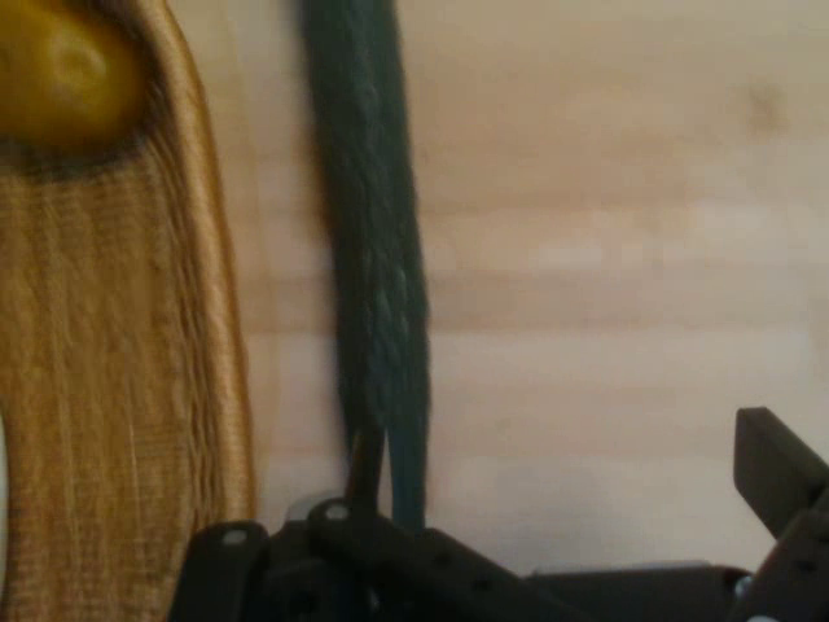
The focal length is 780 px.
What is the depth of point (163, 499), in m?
0.309
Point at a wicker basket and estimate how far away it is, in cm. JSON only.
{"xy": [124, 402], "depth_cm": 31.5}
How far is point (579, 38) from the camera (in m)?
0.323
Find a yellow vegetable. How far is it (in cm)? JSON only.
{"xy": [73, 71], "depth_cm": 29.5}
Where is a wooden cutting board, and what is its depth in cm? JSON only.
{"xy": [623, 156], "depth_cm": 31.4}
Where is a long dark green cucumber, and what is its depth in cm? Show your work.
Position in the image: (352, 39)
Edge pixels: (334, 267), (422, 258)
Size in pixels = √((422 − 334)² + (267 − 258)²) = 88 px
Real size ≈ 3.6 cm
Depth = focal length × real size / size in pixels = 780 × 3.6 / 88 = 31.9 cm
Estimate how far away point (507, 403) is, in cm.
30.7
